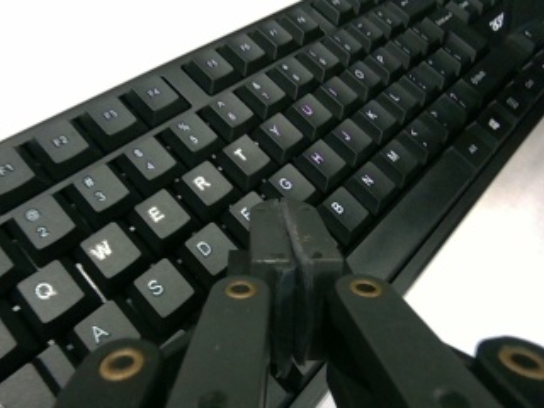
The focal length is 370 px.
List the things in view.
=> Black keyboard, black gripper, white surface
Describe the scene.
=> A black computer keyboard with white lettering lies diagonally across a white surface. A black gripper with brass-colored fittings at its joints reaches in from the bottom, with its fingers over the keys.
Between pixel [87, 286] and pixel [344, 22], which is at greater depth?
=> pixel [344, 22]
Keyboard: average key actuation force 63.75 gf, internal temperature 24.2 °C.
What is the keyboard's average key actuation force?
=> 63.75 gf
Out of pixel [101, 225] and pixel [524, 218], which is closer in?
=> pixel [101, 225]
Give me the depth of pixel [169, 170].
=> 12.1 centimetres
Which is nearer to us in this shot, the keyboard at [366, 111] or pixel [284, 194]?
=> pixel [284, 194]
